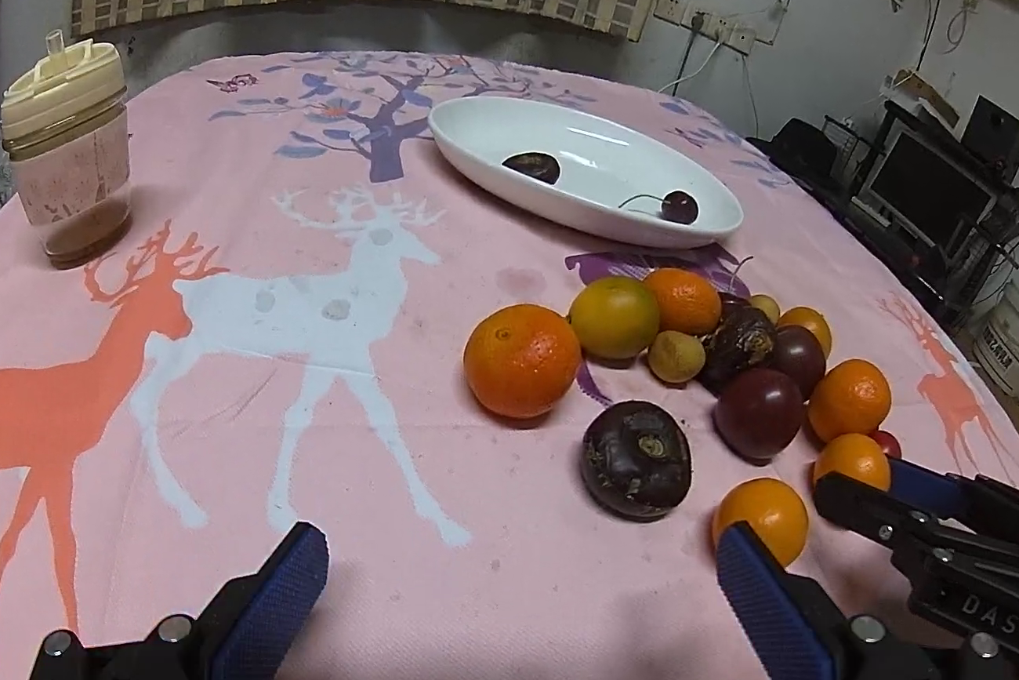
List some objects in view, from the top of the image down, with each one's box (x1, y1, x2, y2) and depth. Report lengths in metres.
white oval plate: [429, 96, 743, 247], 0.400 m
dark brown water chestnut: [502, 151, 560, 185], 0.281 m
orange fruit: [642, 267, 722, 336], 0.216 m
yellow green citrus fruit: [568, 276, 660, 360], 0.202 m
dark brown water chestnut: [697, 294, 776, 396], 0.204 m
orange fruit: [463, 304, 582, 419], 0.166 m
orange fruit: [777, 307, 832, 359], 0.240 m
dark brown water chestnut: [768, 325, 826, 399], 0.209 m
orange fruit: [807, 359, 892, 443], 0.185 m
dark brown water chestnut: [714, 368, 804, 460], 0.181 m
dark brown water chestnut: [581, 401, 692, 522], 0.157 m
orange fruit: [711, 478, 809, 567], 0.143 m

